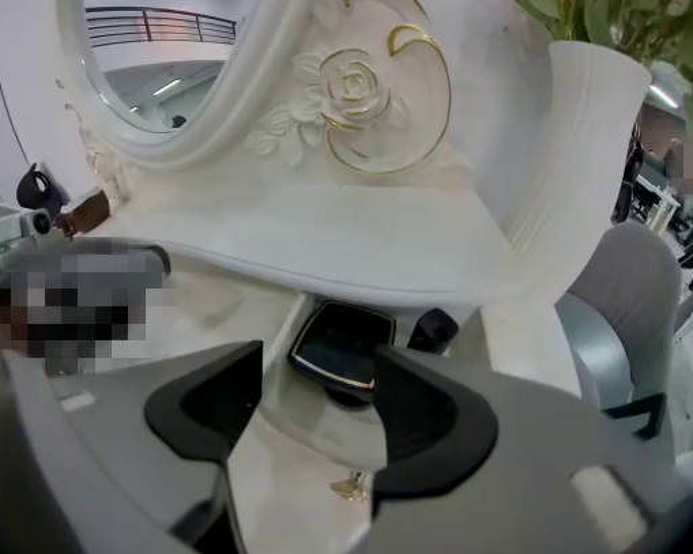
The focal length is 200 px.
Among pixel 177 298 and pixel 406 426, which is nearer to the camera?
pixel 406 426

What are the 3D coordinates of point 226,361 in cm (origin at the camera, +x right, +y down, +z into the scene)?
(-4.4, 3.3, 6.8)

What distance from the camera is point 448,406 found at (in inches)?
2.12

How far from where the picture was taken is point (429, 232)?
0.15m

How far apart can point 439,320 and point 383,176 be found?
5.81 inches

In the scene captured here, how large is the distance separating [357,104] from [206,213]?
209 millimetres

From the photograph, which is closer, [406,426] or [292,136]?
[406,426]

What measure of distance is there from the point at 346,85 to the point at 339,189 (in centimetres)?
10.5

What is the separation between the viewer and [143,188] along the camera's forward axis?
250 millimetres

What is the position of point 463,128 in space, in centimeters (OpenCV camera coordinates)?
(11.6, -13.3, 15.2)

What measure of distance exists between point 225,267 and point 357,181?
15.6cm

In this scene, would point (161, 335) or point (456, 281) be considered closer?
point (456, 281)

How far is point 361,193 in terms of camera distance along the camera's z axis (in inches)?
7.88

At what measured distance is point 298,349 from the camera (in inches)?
5.38

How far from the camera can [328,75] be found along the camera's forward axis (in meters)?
0.12

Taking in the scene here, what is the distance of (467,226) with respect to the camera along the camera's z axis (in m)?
0.16

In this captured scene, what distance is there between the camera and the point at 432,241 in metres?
0.15
